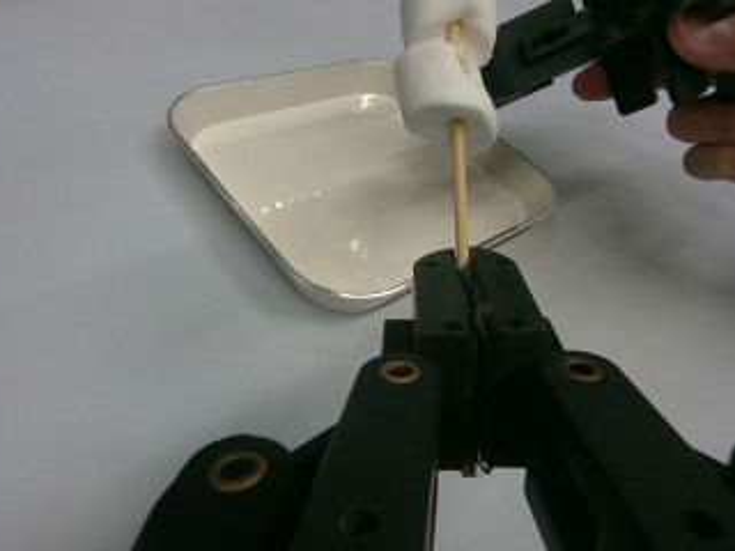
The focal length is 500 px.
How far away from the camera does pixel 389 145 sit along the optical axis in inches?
11.03

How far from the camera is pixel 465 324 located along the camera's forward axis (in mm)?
79

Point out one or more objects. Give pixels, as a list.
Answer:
- thin wooden skewer (458, 189)

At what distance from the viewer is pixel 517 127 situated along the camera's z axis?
0.323m

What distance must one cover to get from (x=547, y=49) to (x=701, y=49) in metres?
0.058

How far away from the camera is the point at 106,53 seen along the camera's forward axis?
0.297 m

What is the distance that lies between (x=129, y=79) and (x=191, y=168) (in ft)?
0.275

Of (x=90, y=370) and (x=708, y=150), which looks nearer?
(x=90, y=370)

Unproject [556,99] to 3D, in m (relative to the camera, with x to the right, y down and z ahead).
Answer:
(0.142, -0.131, 0.360)

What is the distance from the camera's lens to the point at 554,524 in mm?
63

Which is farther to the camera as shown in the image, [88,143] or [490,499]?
[88,143]

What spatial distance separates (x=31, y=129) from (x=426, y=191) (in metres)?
0.187

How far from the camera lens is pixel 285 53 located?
332mm

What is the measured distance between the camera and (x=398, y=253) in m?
0.225

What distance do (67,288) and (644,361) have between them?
23.3 centimetres

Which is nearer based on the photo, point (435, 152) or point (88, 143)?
point (88, 143)

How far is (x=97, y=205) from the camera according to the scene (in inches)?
8.62

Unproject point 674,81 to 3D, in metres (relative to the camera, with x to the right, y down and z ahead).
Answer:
(0.126, -0.080, 0.193)
